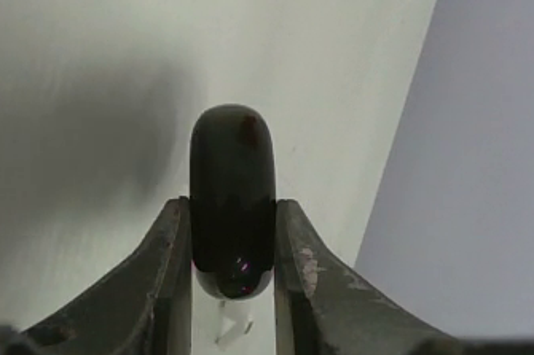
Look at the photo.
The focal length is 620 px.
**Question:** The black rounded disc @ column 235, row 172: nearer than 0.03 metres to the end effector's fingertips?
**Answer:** yes

